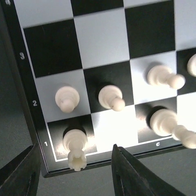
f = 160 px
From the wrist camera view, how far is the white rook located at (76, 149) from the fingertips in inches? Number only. 0.2
